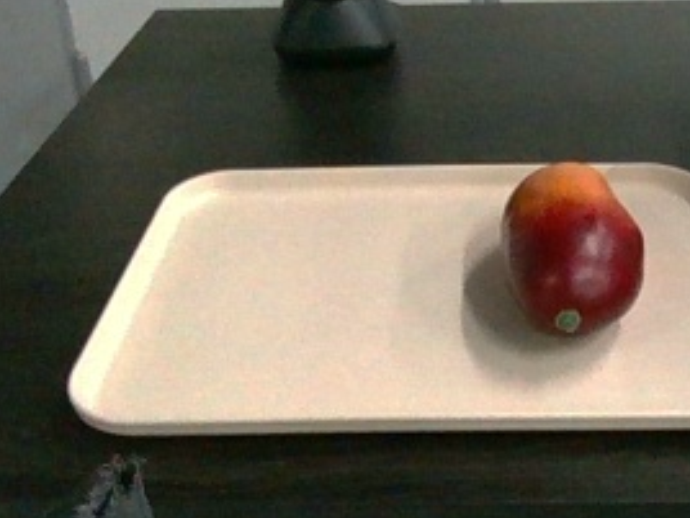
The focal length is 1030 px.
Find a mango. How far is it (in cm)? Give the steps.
Location: (572, 251)
Opposite edges: (507, 262), (641, 234)
Apparent size = √((641 - 507)² + (262 - 234)²) = 137 px
True size ≈ 6.1 cm
Depth = focal length × true size / apparent size = 1030 × 6.1 / 137 = 45.9 cm
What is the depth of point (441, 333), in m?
0.48
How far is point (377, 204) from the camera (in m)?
0.59
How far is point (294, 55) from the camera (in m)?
0.78
